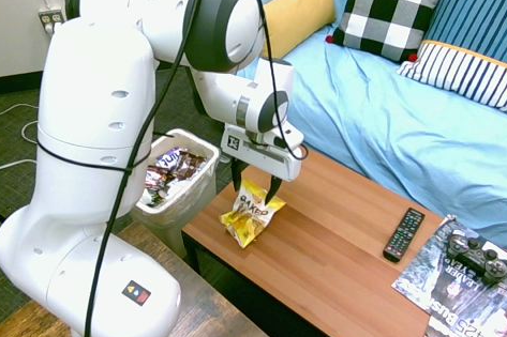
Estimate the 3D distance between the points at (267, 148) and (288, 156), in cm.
5.9
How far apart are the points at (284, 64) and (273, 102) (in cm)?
10.2
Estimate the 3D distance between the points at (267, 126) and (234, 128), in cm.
18.2
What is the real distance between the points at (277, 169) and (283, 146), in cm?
7.2
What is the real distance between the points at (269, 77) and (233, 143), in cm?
22.6
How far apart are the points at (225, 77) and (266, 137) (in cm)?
16.4
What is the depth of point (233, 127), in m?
0.97
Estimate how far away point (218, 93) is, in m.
0.81
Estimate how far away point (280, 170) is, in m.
0.94
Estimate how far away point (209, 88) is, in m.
0.79
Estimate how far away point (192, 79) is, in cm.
76.0
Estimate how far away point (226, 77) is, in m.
0.82
